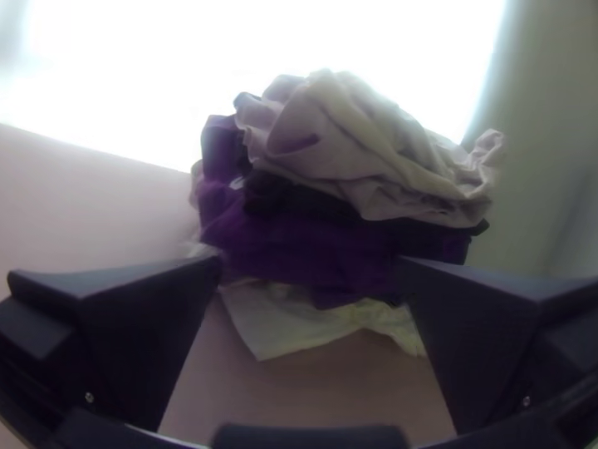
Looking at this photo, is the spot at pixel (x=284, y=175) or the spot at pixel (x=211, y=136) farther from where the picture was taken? spot at pixel (x=211, y=136)
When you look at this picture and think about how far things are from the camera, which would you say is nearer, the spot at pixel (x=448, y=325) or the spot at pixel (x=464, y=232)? spot at pixel (x=448, y=325)
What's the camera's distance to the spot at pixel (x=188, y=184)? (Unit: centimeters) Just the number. 48.1
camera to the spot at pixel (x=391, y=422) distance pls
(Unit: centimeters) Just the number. 19.2
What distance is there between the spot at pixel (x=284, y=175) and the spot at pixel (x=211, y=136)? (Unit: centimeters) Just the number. 14.6
